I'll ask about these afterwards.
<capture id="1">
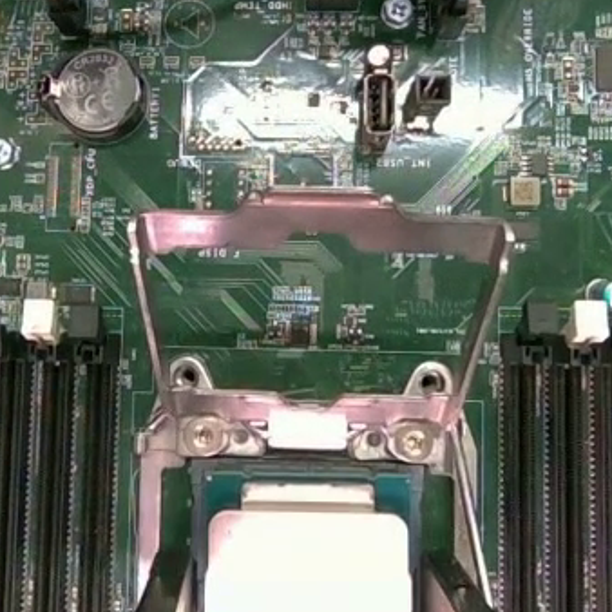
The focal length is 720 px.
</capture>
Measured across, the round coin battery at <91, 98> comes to 2.3 cm.
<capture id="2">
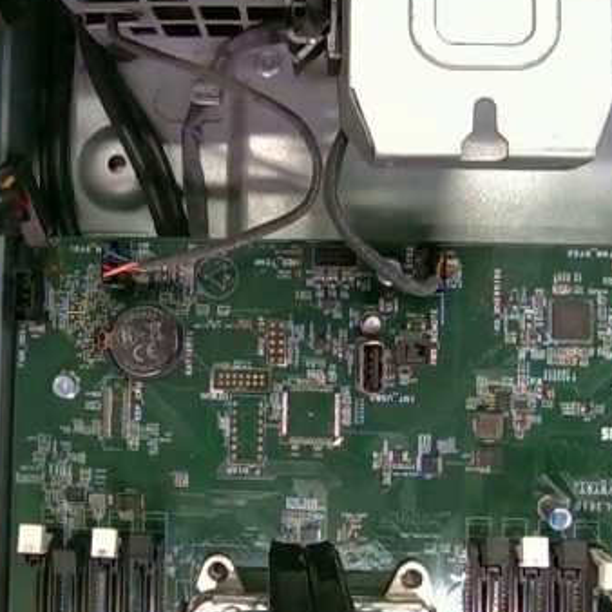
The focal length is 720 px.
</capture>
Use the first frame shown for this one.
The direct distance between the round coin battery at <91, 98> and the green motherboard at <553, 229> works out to 11.1 cm.
